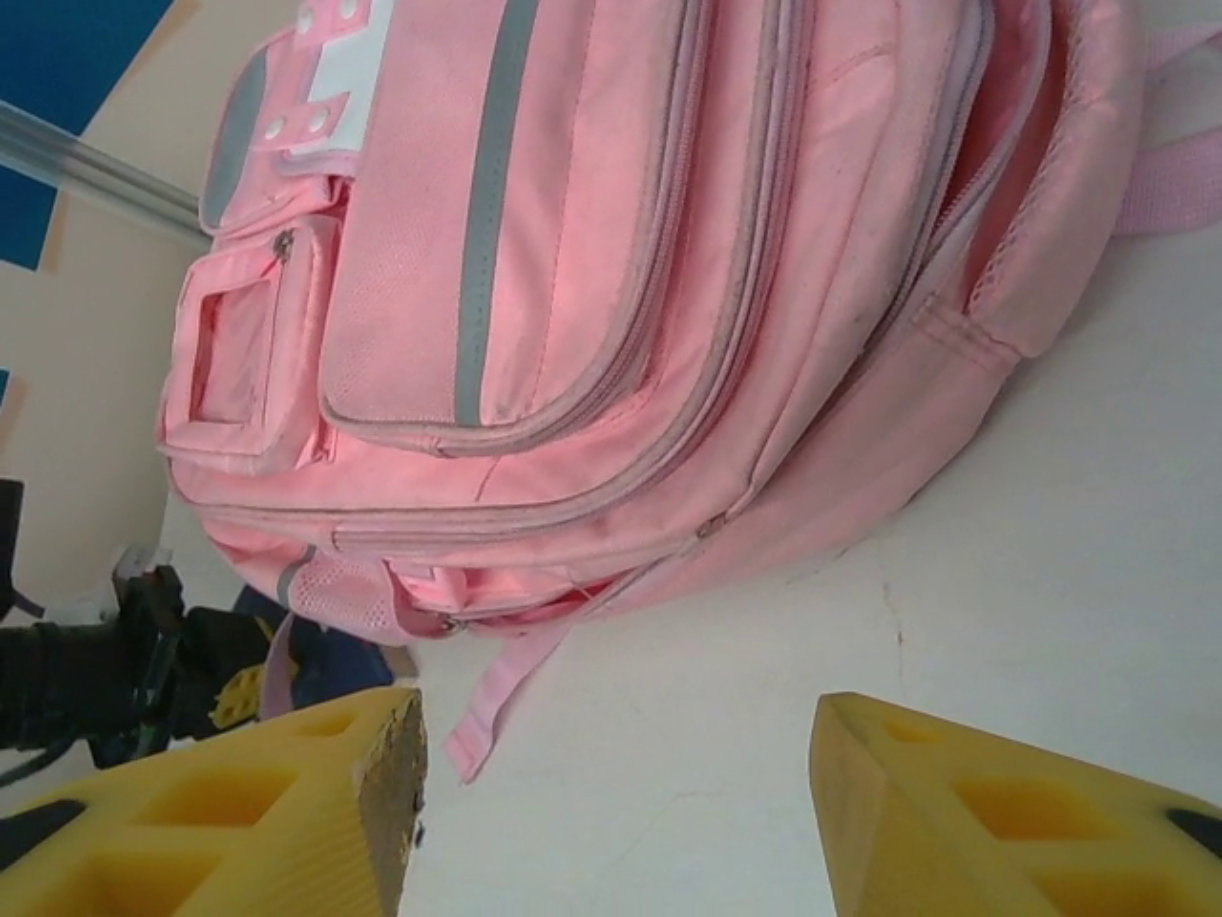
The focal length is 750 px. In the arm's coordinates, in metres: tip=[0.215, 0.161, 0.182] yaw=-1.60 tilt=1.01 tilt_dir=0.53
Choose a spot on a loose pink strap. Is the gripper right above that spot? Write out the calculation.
Loose pink strap: at (501, 696)
Spot straight below the gripper: (991, 725)
Error right in the image ≈ -0.209 m
Error up in the image ≈ 0.011 m
Image right, in the arm's axes = (cos(yaw), sin(yaw)) = (cos(-1.60), sin(-1.60)) = (-0.029, -1.000)
Image up, in the arm's axes = (-sin(yaw), cos(yaw)) = (1.000, -0.029)
Move = error right * image right + error up * image up = -0.209 * (-0.029, -1.000) + 0.011 * (1.000, -0.029) = (0.017, 0.209) m
New position = tip + move = (0.215, 0.161) + (0.017, 0.209) = (0.232, 0.370) m
Distance to move = sqrt(0.017^2 + 0.209^2) = 0.210 m
Lined up (within 0.02 m)? 0.210 >= 0.02, so no
